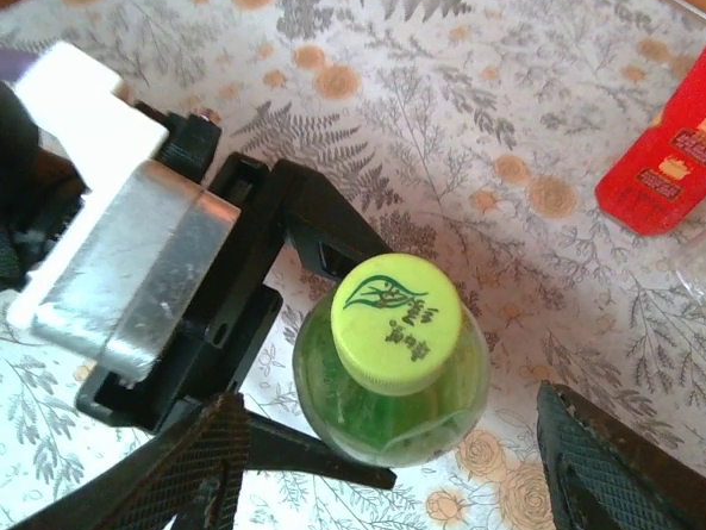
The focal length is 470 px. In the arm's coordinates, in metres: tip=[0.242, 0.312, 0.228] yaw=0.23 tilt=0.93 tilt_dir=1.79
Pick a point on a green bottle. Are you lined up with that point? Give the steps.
Green bottle: at (393, 407)
Going straight down, the gripper lands at: (390, 428)
Offset right in the picture ≈ 0.000 m
Offset up in the picture ≈ 0.005 m
Picture right, in the arm's axes = (cos(yaw), sin(yaw)) = (cos(0.23), sin(0.23)) = (0.974, 0.228)
Picture up, in the arm's axes = (-sin(yaw), cos(yaw)) = (-0.228, 0.974)
Move = offset right * picture right + offset up * picture up = 0.000 * (0.974, 0.228) + 0.005 * (-0.228, 0.974) = (-0.001, 0.005) m
Goal = tip + move = (0.242, 0.312) + (-0.001, 0.005) = (0.241, 0.317) m
Length of the move = sqrt((-0.001)^2 + 0.005^2) = 0.005 m
Lined up (within 0.02 m)? 0.005 < 0.02, so yes
